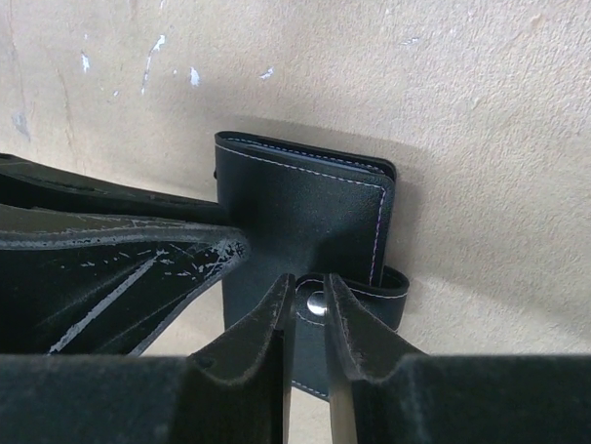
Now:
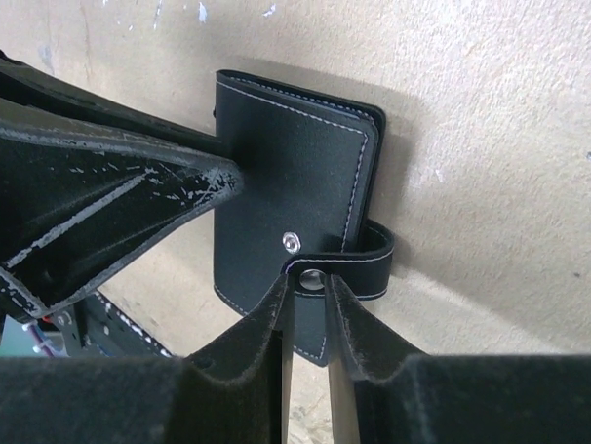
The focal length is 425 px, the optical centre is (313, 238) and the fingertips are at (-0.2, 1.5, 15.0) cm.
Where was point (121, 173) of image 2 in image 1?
[132, 259]
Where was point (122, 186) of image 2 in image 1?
[135, 273]
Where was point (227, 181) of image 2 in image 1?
[236, 250]
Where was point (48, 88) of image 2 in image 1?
[44, 180]
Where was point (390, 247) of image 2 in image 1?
[406, 289]
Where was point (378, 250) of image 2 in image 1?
[393, 289]
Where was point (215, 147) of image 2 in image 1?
[216, 214]
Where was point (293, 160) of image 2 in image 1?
[303, 217]
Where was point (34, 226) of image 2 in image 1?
[47, 328]
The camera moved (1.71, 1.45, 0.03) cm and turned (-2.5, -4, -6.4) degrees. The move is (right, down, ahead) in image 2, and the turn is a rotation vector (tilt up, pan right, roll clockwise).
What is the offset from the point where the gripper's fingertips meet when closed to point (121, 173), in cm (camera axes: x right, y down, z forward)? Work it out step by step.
Same point in image 1: (132, 259)
Lens distortion: small
Without the rotation = (132, 259) rotated by (2.5, 4, 6.4) degrees = (166, 222)
Disparity in y = 222 - 173 = 49 px
Pixels from centre = 222 - 238 = -16 px
Depth = (focal length * move down - pixels from centre * move ahead) / disparity = (425 * 1.45 - (-16) * 0.03) / 49 = (616.25 - (-0.48)) / 49 = 616.73 / 49 = 12.6 cm
Right of the camera = (x - centre x) * depth / focal length = (121 - 313) * 12.6 / 425 = -5.7 cm
Down from the camera = (y - centre y) * depth / focal length = (173 - 238) * 12.6 / 425 = -1.9 cm
From the fingertips = (right, down, depth) - fingertips = (-5.7, -1.9, 12.6) - (-0.2, 1.5, 15.0) = (-5.5, -3.4, -2.4) cm
Would the fingertips close on that exact spot? no
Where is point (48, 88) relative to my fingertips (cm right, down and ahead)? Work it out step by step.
Same point in image 1: (44, 180)
Lens distortion: small
Without the rotation = (44, 180) rotated by (2.5, 4, 6.4) degrees = (91, 137)
Disparity in y = 137 - 88 = 49 px
Pixels from centre = 137 - 238 = -101 px
Depth = (focal length * move down - pixels from centre * move ahead) / disparity = (425 * 1.45 - (-101) * 0.03) / 49 = (616.25 - (-3.03)) / 49 = 619.28 / 49 = 12.6 cm
Right of the camera ≈ -8.0 cm
Down from the camera ≈ -4.5 cm
From the fingertips = (right, down, depth) - fingertips = (-8.0, -4.5, 12.6) - (-0.2, 1.5, 15.0) = (-7.8, -6.0, -2.4) cm
Would the fingertips close on that exact spot? no
